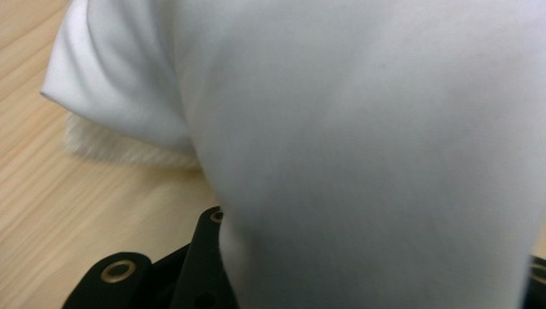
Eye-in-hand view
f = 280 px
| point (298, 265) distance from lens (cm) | 6.0 |
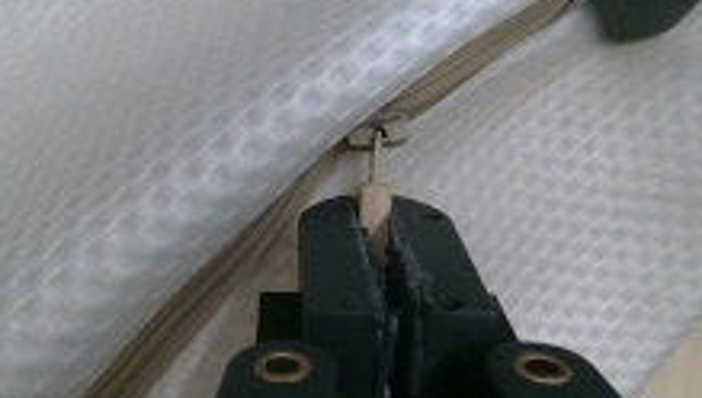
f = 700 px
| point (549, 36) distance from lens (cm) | 13.1 |
